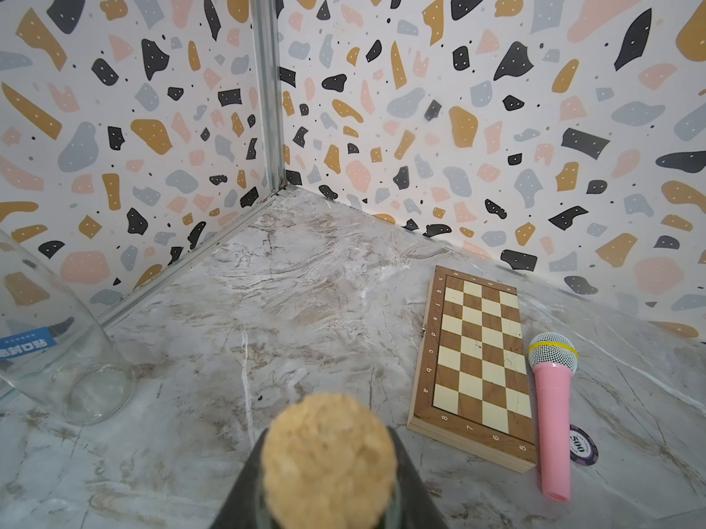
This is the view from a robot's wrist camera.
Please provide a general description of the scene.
Several objects rest on a grey marble-patterned surface enclosed by white walls with a multicoloured terrazzo-style pattern. A chequered wooden game board, a pink microphone and a small round disc are on the right, while a clear, transparent container with a blue label is on the left. A blurred, tan, cork-like object appears in the foreground between dark gripper parts.

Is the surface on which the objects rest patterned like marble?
Yes, it is.

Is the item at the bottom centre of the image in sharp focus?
No, it appears blurred.

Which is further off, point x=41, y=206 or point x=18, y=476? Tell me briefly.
Point x=41, y=206 is the farther one.

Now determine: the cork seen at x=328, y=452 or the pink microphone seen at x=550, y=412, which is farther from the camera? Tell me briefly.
The pink microphone is deeper.

